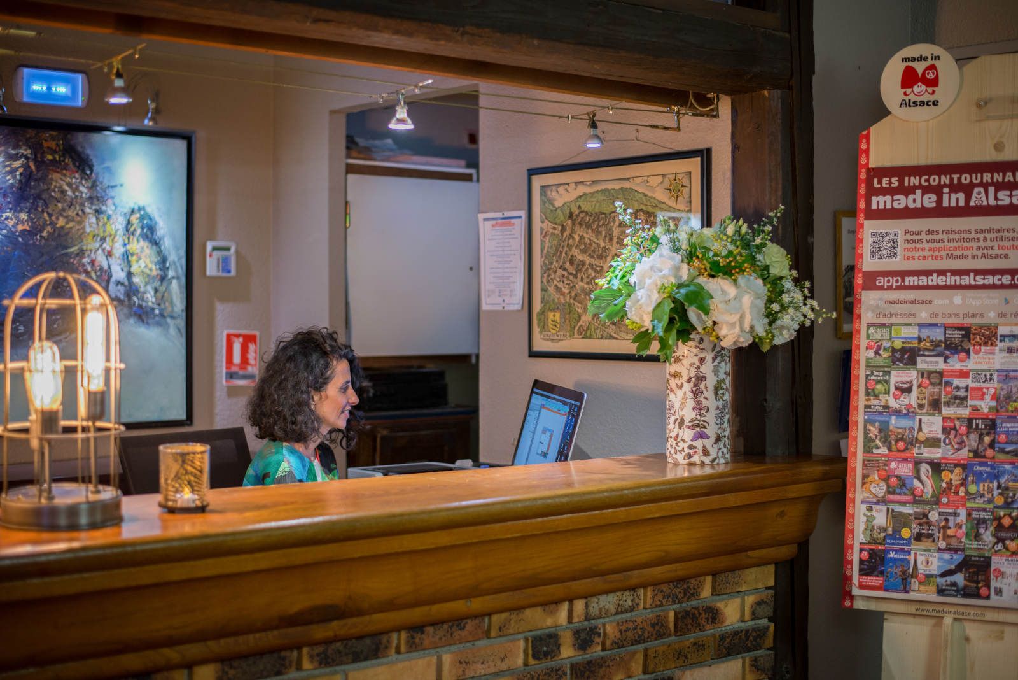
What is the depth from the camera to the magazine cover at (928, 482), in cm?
285.0
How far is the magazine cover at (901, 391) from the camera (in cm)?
287.7
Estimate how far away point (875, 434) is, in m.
2.896
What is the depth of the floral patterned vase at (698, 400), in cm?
284.4
